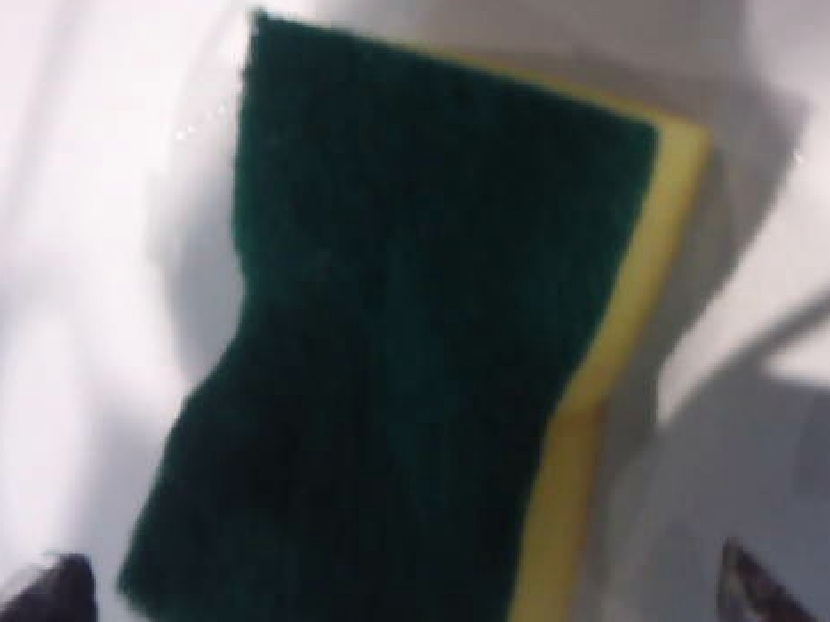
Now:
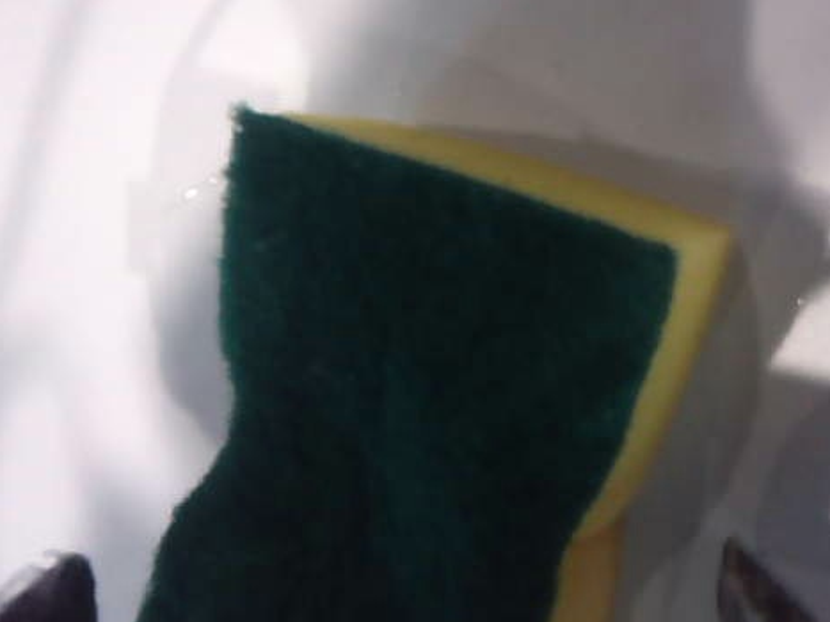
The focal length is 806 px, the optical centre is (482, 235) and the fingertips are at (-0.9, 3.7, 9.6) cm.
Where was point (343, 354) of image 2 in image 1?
[350, 241]
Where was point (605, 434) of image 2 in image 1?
[591, 298]
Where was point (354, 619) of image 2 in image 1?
[354, 486]
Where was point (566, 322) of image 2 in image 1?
[557, 202]
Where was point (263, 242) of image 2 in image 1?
[277, 138]
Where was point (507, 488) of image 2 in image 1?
[500, 357]
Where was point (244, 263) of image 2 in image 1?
[258, 160]
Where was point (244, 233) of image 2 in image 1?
[259, 131]
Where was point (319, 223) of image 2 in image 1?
[330, 116]
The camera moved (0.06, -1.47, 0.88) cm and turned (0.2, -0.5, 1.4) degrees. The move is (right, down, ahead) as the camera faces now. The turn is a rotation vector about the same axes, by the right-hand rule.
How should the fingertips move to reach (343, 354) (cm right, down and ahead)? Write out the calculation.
In image 1: (350, 241)
Lens distortion: small
With the camera's turn undone = (350, 241) rotated by (-0.2, 0.5, -1.4) degrees = (357, 247)
Disparity in y = 247 - 354 = -107 px
Pixels from centre = 247 - 235 = 12 px
Depth = (focal length · move down - pixels from centre · move ahead) / disparity = (806 · (-1.47) - 12 · 0.88) / (-107) = (-1184.82 - 10.56) / (-107) = -1195.38 / (-107) = 11.2 cm
Right of the camera = (x - centre x) · depth / focal length = (343 - 482) · 11.2 / 806 = -1.9 cm
Down from the camera = (y - centre y) · depth / focal length = (354 - 235) · 11.2 / 806 = 1.7 cm
Offset = (right, down, depth) - fingertips = (-1.9, 1.7, 11.2) - (-0.9, 3.7, 9.6) = (-1.0, -2.0, 1.6) cm
Would closing now pinch that exact spot? no
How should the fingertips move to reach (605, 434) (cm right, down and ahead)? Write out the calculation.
In image 1: (591, 298)
Lens distortion: small
With the camera's turn undone = (591, 298) rotated by (-0.2, 0.5, -1.4) degrees = (600, 298)
Disparity in y = 298 - 434 = -136 px
Pixels from centre = 298 - 235 = 63 px
Depth = (focal length · move down - pixels from centre · move ahead) / disparity = (806 · (-1.47) - 63 · 0.88) / (-136) = (-1184.82 - 55.44) / (-136) = -1240.26 / (-136) = 9.1 cm
Right of the camera = (x - centre x) · depth / focal length = (605 - 482) · 9.1 / 806 = 1.4 cm
Down from the camera = (y - centre y) · depth / focal length = (434 - 235) · 9.1 / 806 = 2.2 cm
Offset = (right, down, depth) - fingertips = (1.4, 2.2, 9.1) - (-0.9, 3.7, 9.6) = (2.3, -1.5, -0.5) cm
Would closing now pinch that exact spot? maybe
